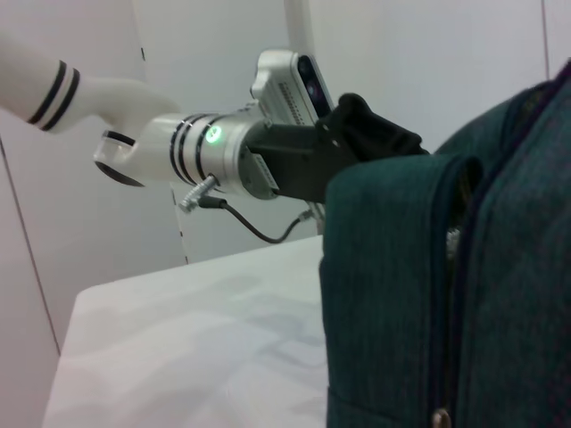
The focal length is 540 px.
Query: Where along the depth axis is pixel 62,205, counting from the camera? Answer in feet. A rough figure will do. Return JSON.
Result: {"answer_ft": 5}
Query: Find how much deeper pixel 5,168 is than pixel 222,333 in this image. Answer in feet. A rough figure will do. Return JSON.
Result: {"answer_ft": 3}
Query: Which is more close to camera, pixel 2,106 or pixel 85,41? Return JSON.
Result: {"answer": "pixel 2,106"}
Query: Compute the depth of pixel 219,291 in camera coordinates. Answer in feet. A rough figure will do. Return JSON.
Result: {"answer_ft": 2}
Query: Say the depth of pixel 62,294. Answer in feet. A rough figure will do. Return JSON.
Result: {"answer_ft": 5}
